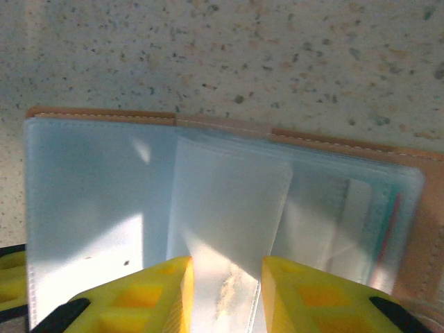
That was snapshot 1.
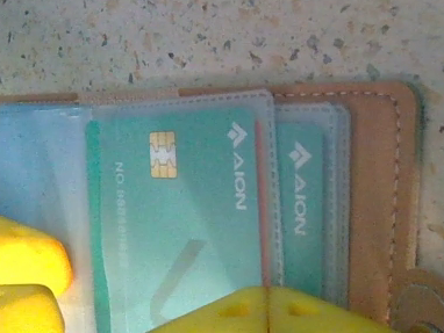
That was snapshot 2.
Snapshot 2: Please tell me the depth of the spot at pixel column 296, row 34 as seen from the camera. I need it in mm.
96 millimetres
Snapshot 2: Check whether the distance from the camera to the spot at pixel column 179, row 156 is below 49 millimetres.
No
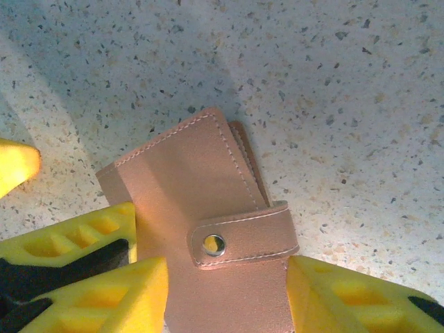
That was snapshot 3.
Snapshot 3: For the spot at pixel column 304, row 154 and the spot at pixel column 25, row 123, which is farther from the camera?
The spot at pixel column 25, row 123
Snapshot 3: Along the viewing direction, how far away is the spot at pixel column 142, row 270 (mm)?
78 millimetres
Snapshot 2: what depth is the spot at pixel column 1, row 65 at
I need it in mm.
181 millimetres
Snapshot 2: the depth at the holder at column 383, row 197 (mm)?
84 millimetres
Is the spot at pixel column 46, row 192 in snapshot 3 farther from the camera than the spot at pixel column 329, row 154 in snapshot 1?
Yes
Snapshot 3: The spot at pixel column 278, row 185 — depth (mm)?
127 millimetres
